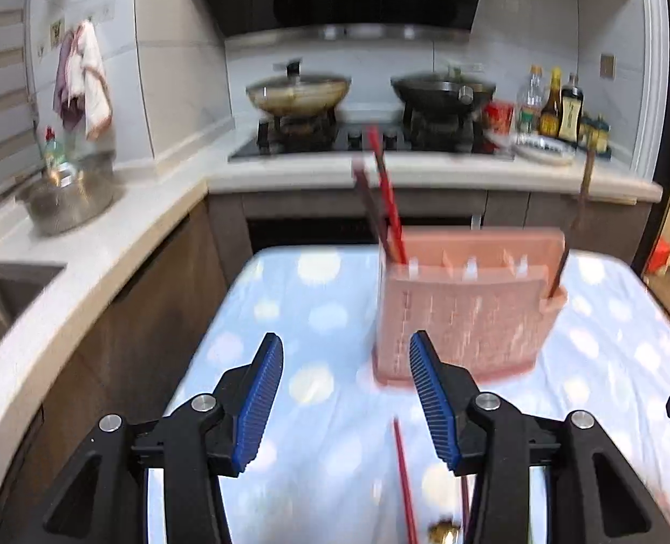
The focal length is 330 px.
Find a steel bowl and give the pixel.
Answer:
(66, 193)

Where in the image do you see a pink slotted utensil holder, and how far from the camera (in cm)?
[468, 311], 25.4 cm

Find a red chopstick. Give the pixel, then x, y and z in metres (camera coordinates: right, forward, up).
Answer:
(407,501), at (0.058, 0.224, -0.192)

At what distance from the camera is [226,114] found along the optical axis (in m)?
1.14

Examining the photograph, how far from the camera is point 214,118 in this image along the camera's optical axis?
1050 mm

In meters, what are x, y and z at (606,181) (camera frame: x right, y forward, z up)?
(0.735, 0.652, 0.233)

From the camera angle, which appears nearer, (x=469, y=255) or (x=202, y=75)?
(x=469, y=255)

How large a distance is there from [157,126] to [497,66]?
1205mm

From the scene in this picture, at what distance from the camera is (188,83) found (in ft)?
2.72

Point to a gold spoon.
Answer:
(444, 537)

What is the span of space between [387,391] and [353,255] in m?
0.22

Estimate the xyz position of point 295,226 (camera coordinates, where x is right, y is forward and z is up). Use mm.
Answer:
(-98, 818, 114)

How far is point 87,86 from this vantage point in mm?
550

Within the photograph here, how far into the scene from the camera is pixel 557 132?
896 mm

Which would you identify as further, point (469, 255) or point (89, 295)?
point (89, 295)

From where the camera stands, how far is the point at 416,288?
24.6 cm

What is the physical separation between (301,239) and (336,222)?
10.3 centimetres

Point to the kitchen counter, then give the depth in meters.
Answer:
(430, 166), 0.704 meters

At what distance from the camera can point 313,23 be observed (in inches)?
36.02

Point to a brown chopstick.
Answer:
(581, 203)

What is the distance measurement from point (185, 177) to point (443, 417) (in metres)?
0.82

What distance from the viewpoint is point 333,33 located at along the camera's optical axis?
3.139 feet

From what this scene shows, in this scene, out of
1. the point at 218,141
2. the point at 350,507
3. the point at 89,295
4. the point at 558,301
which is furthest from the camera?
the point at 218,141
